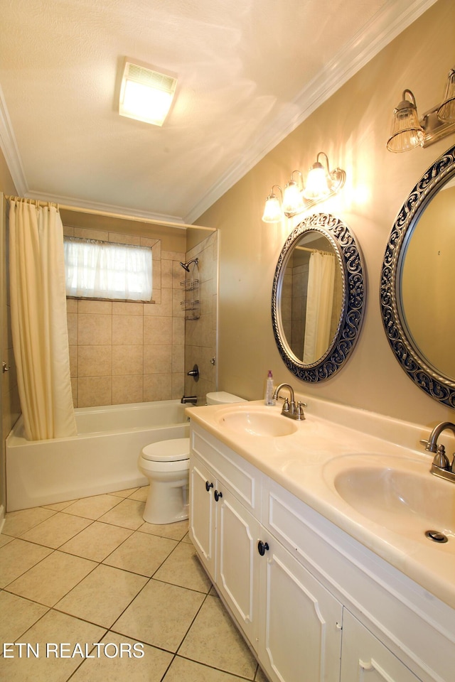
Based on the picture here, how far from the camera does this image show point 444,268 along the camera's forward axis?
1.04 metres

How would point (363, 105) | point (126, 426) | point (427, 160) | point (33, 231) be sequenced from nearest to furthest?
1. point (427, 160)
2. point (363, 105)
3. point (33, 231)
4. point (126, 426)

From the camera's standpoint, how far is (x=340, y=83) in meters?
1.45

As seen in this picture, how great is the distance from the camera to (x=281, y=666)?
971 millimetres

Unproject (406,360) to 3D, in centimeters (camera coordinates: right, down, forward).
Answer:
(64, 7, 114)

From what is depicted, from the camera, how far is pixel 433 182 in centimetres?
105

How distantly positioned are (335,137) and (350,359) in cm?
103

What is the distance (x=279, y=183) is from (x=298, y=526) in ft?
5.84

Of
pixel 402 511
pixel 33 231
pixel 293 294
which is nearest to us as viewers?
pixel 402 511

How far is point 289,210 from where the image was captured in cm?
174

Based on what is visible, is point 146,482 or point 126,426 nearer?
point 146,482

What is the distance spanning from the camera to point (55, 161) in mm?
2359

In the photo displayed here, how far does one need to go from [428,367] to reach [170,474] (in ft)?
5.25

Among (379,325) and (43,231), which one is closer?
(379,325)

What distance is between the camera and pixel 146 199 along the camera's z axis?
3.03 meters

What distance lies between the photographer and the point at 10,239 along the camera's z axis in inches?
89.7

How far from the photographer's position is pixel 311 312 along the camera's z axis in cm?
165

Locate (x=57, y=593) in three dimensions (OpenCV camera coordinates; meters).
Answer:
(-0.81, 1.20, 1.52)

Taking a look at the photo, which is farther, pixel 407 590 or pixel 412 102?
pixel 412 102

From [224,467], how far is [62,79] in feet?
6.59

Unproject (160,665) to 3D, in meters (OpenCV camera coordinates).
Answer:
(-0.25, 1.21, 1.19)

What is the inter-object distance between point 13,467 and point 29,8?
8.06 feet

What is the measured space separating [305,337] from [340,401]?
15.2 inches
